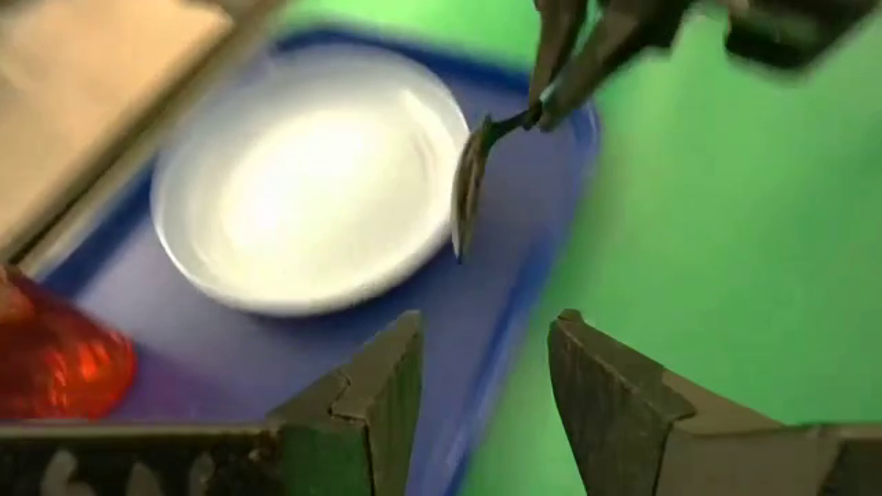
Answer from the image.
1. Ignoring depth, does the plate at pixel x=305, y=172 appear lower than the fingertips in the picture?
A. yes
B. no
B. no
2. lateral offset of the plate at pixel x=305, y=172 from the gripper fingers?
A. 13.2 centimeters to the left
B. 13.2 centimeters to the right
A. 13.2 centimeters to the left
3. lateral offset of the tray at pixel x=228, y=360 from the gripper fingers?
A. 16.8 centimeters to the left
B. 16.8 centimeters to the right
A. 16.8 centimeters to the left
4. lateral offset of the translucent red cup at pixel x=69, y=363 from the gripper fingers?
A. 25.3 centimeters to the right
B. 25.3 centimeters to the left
B. 25.3 centimeters to the left
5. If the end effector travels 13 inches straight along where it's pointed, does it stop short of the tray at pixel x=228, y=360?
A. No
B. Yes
A. No
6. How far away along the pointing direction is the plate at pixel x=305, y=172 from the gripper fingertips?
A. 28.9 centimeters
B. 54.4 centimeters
A. 28.9 centimeters
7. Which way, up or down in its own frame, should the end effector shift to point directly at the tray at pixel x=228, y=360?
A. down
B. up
A. down
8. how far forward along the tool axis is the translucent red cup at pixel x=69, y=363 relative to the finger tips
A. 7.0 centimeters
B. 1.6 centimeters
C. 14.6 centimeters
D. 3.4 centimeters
C. 14.6 centimeters
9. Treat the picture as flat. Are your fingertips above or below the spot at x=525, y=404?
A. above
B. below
A. above
